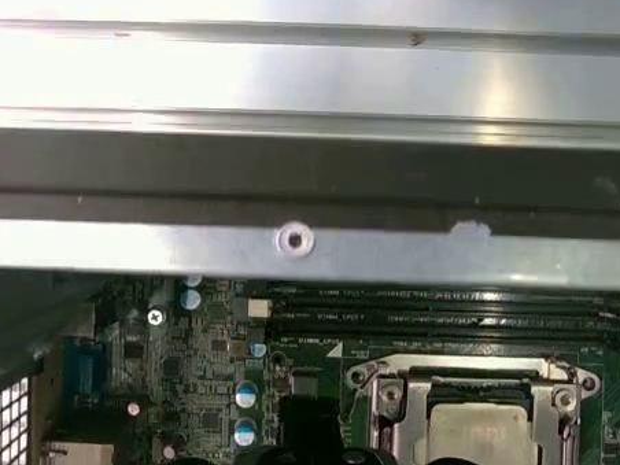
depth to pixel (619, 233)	7.5 cm
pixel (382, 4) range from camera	24.7 cm
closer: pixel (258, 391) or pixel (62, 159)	pixel (62, 159)
